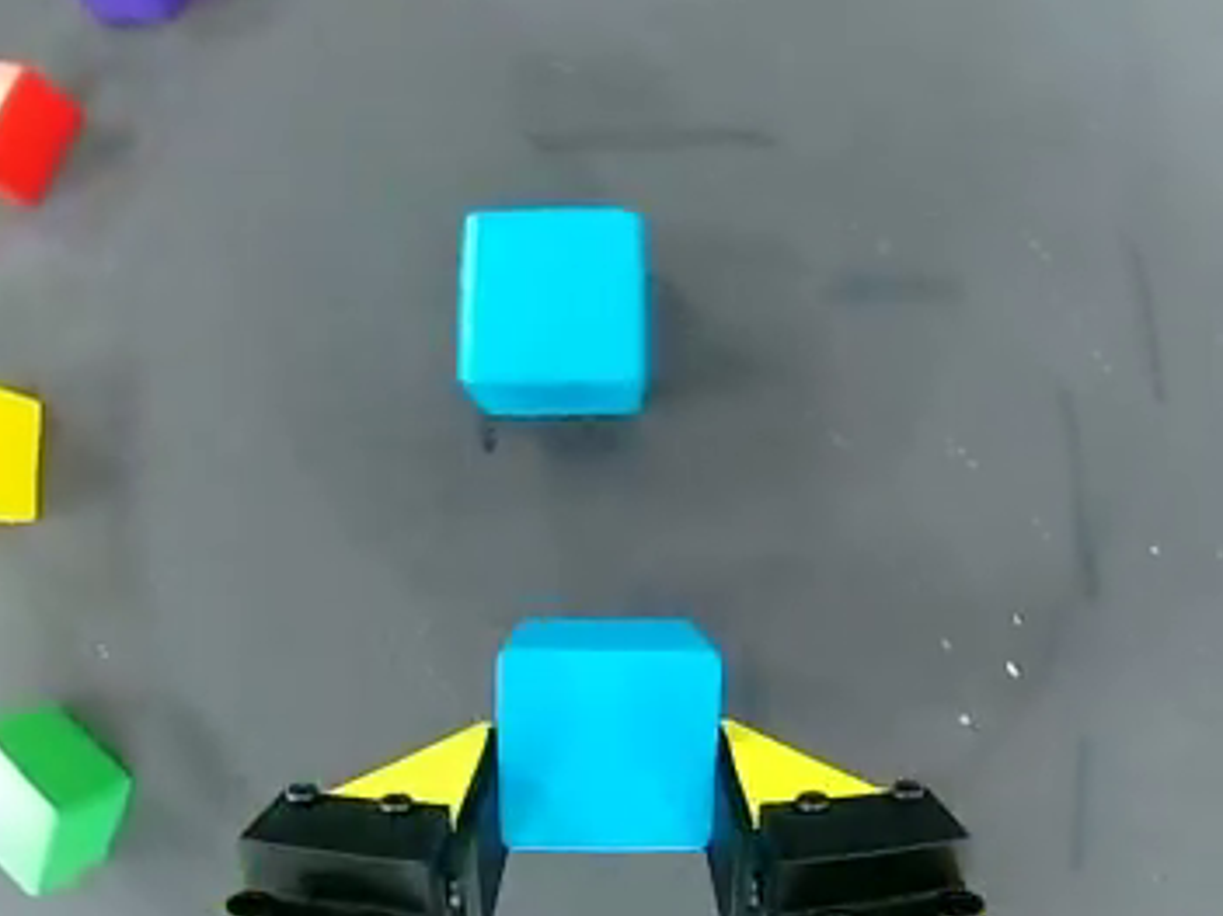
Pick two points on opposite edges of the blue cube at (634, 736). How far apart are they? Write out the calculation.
True span ≈ 2.9 cm
Edge pixels: (496, 736), (716, 736)
Span in the image = 716 - 496 = 220 px
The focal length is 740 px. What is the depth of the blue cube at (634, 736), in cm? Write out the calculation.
Depth = focal length · true span / span in the image = 740 · 2.9 / 220 = 9.8 cm
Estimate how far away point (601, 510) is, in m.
0.142
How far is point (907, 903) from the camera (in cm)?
6.2
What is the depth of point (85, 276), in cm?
14.4
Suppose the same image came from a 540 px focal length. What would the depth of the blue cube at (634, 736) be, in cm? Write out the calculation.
Depth = focal length · true span / span in the image = 540 · 2.9 / 220 = 7.1 cm
